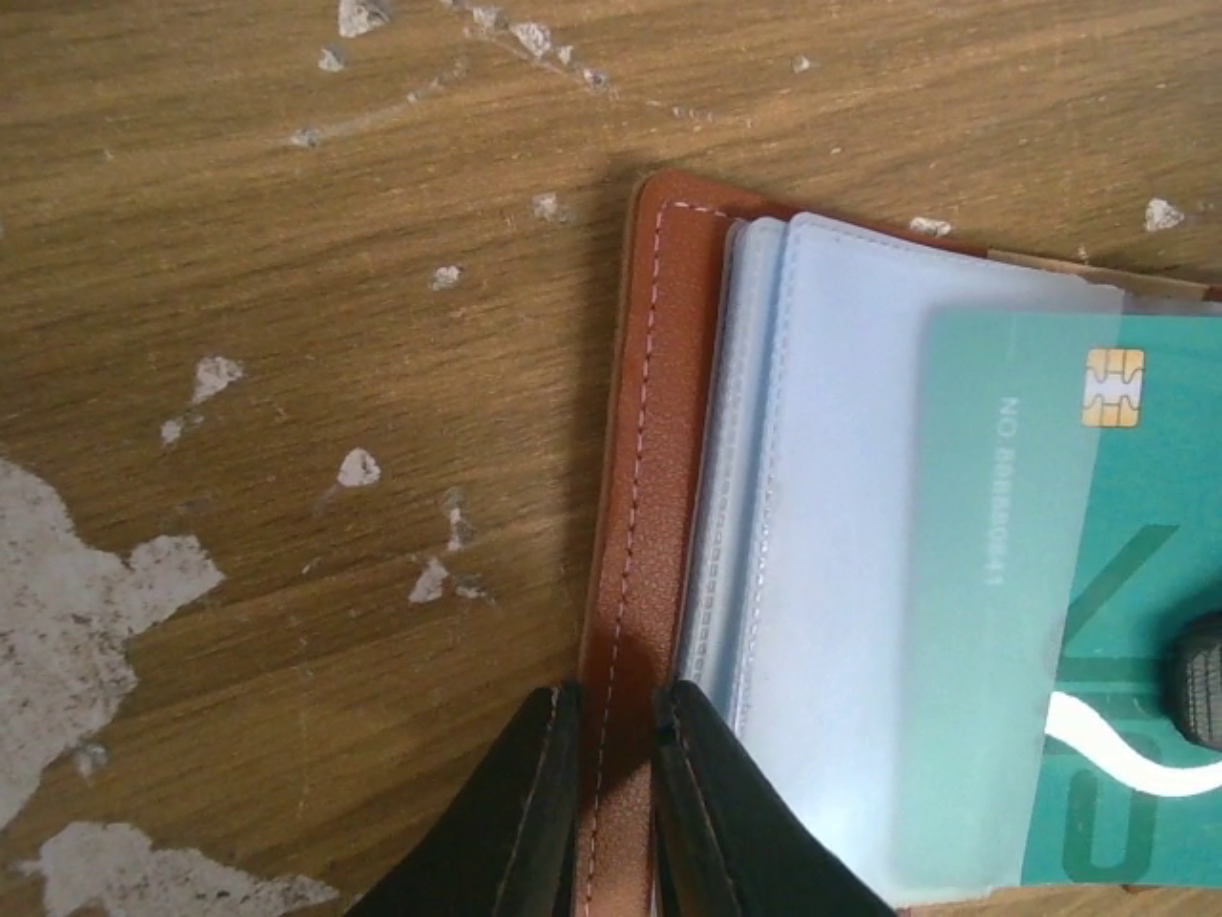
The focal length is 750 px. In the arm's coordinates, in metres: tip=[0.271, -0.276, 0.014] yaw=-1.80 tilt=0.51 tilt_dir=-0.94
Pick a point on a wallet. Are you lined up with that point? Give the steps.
Wallet: at (697, 549)
Where the gripper would land: (609, 730)
Gap right in the picture ≈ 0.011 m
Gap up in the picture ≈ 0.023 m
Picture right, in the arm's axes = (cos(yaw), sin(yaw)) = (cos(-1.80), sin(-1.80)) = (-0.227, -0.974)
Picture up, in the arm's axes = (-sin(yaw), cos(yaw)) = (0.974, -0.227)
Move = gap right * picture right + gap up * picture up = 0.011 * (-0.227, -0.974) + 0.023 * (0.974, -0.227) = (0.020, -0.016) m
New position = tip + move = (0.271, -0.276) + (0.020, -0.016) = (0.291, -0.292) m
Distance to move = sqrt(0.020^2 + (-0.016)^2) = 0.026 m
Lined up (within 0.02 m)? 0.026 >= 0.02, so no
